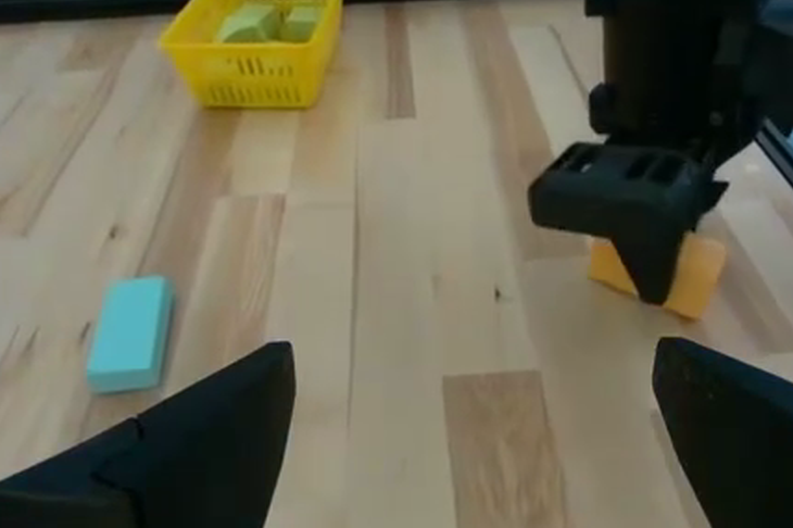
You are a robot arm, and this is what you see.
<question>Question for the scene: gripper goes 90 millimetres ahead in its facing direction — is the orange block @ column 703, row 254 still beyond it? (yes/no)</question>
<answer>yes</answer>
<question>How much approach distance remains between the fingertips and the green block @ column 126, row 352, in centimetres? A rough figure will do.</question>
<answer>15 centimetres</answer>
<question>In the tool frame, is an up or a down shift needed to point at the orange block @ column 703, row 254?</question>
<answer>down</answer>
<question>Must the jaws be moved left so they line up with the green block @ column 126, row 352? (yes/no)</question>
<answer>yes</answer>
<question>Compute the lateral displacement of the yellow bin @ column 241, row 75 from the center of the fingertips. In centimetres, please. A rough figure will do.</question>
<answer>14 centimetres left</answer>
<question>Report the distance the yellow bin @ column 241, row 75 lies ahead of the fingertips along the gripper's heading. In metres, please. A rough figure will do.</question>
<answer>0.36 metres</answer>
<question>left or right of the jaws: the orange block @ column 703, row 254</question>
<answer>right</answer>
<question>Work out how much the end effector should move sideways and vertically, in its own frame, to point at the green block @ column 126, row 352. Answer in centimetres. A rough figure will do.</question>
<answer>15 centimetres left and 8 centimetres down</answer>
